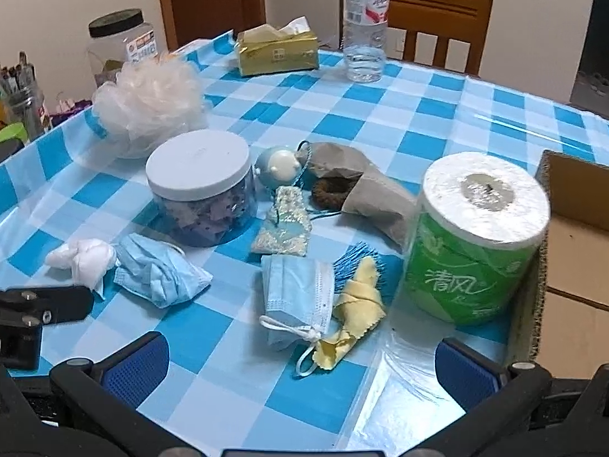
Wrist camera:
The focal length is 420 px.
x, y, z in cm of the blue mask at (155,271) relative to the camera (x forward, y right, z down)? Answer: (31.3, -11.8, 2.3)
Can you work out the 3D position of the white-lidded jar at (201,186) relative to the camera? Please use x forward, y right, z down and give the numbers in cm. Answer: (32.9, -8.4, -4.6)
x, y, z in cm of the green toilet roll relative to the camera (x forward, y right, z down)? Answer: (25.4, 11.7, -1.9)
